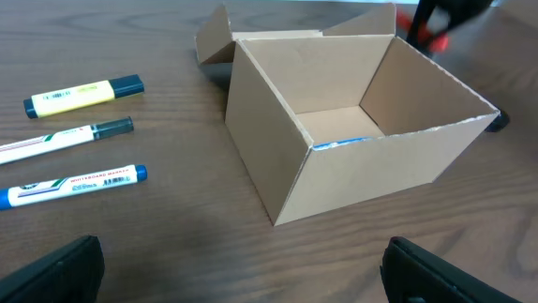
Q: Should someone behind the camera, looking the same way, grab the box at (353, 120) with their right or left hand if they want to reach across their body?
A: Left
Q: Rotating the image by a half turn, which half holds the box at (353, 120), left or right?
A: Left
